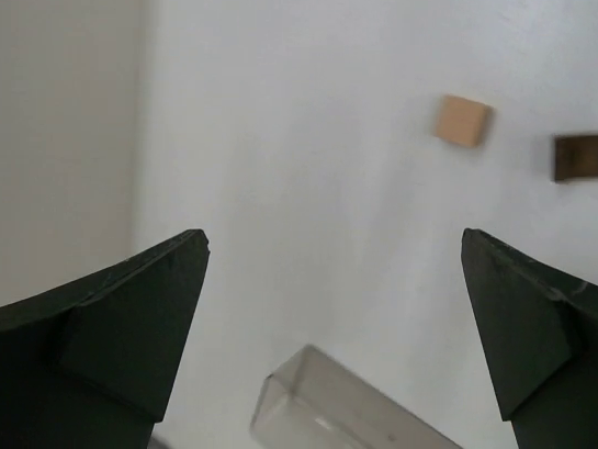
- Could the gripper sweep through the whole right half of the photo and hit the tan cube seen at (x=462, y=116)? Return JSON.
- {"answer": "yes"}
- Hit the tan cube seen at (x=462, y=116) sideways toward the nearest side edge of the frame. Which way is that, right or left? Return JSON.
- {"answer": "right"}
